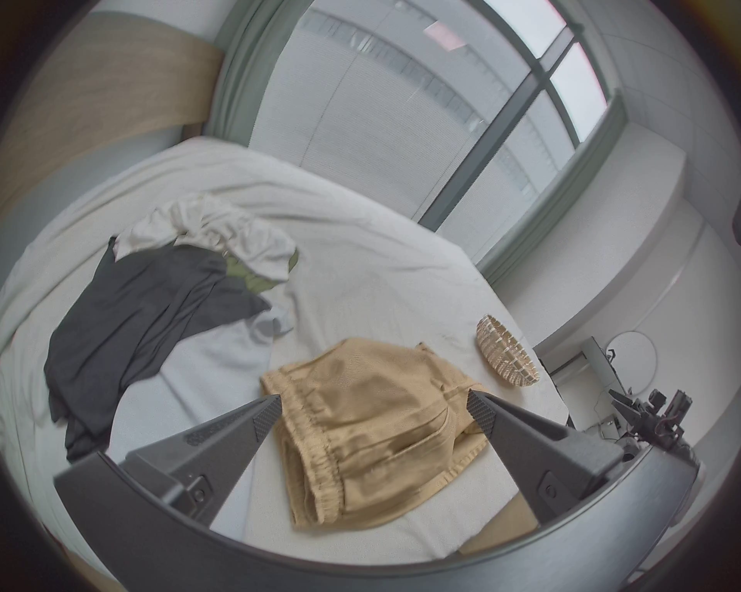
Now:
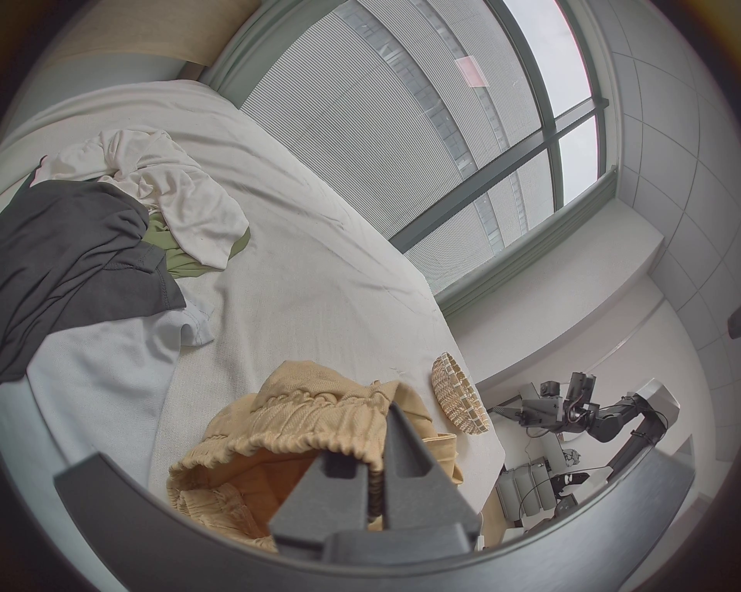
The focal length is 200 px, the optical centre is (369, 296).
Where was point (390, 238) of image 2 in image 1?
[420, 219]
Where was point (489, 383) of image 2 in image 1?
[551, 343]
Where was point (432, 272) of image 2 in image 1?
[473, 241]
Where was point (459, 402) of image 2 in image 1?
[503, 356]
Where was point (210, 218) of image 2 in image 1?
[267, 247]
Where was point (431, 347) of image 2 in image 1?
[473, 312]
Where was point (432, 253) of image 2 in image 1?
[463, 224]
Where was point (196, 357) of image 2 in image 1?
[284, 339]
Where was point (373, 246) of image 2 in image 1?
[403, 233]
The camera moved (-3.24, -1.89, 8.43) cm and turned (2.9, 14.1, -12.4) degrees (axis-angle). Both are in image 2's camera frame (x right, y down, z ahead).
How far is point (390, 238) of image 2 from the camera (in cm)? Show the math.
In image 1: (420, 219)
Lens distortion: small
Corrected for the turn = (420, 219) rotated by (-2.9, -14.1, 12.4) degrees = (383, 240)
Shift in x = 383 - 390 = -7 px, too small to triangulate
Depth by eye ≈ 153.0 cm
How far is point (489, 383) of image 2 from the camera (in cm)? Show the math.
In image 1: (551, 343)
Lens distortion: too large to triangulate
Depth by eye ≈ 183.7 cm
